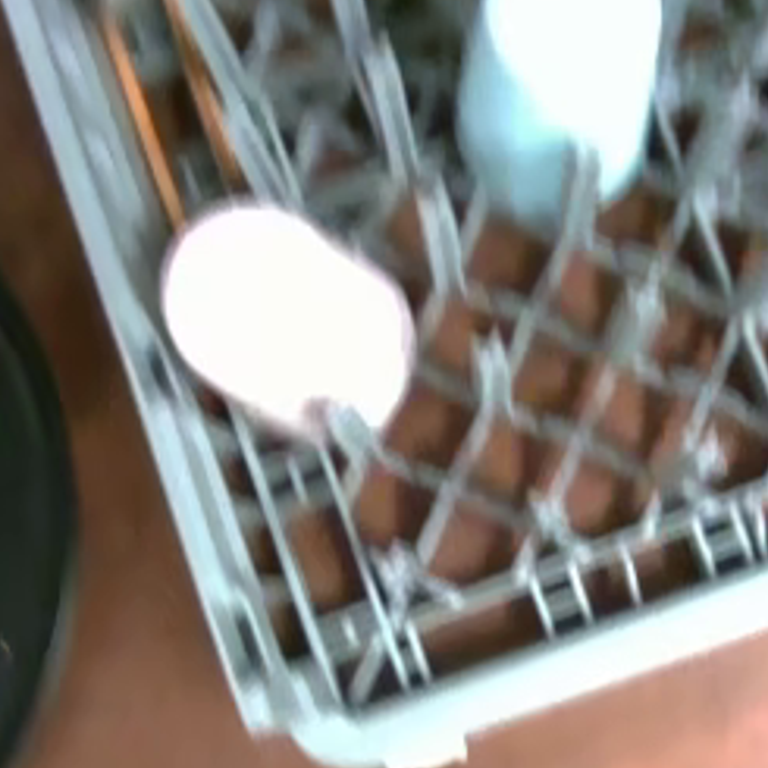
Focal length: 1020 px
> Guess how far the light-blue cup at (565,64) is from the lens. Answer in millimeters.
Around 319 mm.
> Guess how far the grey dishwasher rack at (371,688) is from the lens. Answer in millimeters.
Around 399 mm.
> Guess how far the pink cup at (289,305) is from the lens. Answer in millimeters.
Around 321 mm.
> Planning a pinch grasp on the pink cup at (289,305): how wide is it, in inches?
About 2.4 in.
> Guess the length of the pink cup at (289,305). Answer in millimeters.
Maybe 100 mm.
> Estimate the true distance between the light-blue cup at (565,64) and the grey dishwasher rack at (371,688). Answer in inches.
About 9.2 in, straight-line.
